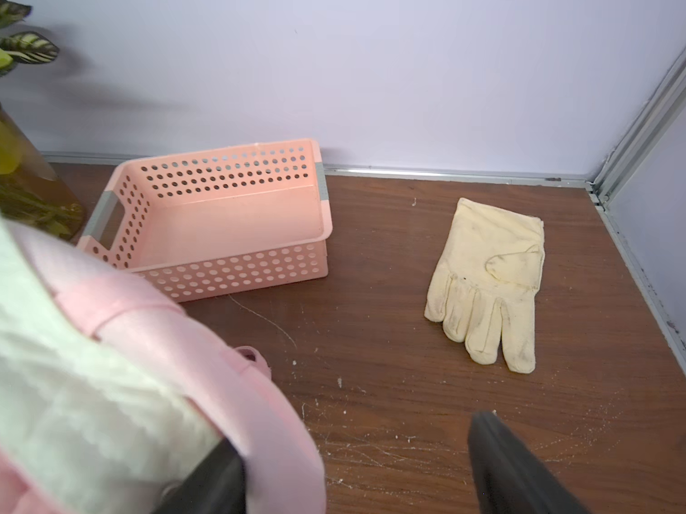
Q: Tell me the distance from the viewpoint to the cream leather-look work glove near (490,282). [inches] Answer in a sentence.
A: The cream leather-look work glove near (490,282) lies at roughly 16.3 inches from the camera.
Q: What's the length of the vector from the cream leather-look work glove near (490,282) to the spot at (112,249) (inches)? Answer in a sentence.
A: The cream leather-look work glove near (490,282) and the spot at (112,249) are 20.2 inches apart.
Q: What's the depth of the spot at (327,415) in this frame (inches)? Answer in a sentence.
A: The spot at (327,415) lies at roughly 13.0 inches from the camera.
